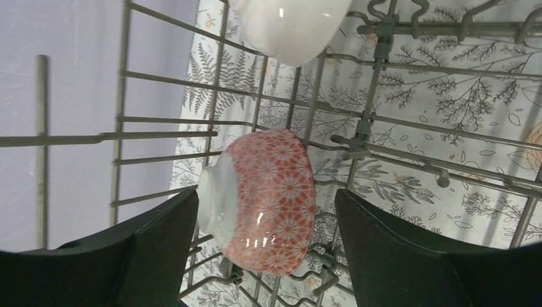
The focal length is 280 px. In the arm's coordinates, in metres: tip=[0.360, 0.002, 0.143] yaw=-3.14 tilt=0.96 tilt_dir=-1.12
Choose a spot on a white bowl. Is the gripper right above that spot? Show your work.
White bowl: pixel (290, 27)
Going straight down, the gripper lands at: (290, 185)
Offset right in the image ≈ -0.003 m
Offset up in the image ≈ 0.100 m
Image right, in the arm's axes = (cos(yaw), sin(yaw)) = (cos(-3.14), sin(-3.14)) = (-1.000, -0.002)
Image up, in the arm's axes = (-sin(yaw), cos(yaw)) = (0.002, -1.000)
Move = offset right × image right + offset up × image up = -0.003 × (-1.000, -0.002) + 0.100 × (0.002, -1.000) = (0.003, -0.100) m
Target = tip + move = (0.360, 0.002) + (0.003, -0.100) = (0.363, -0.098) m
Distance to move = √(0.003² + (-0.100)²) = 0.100 m
Lined up (within 0.02 m)? 0.100 ≥ 0.02, so no
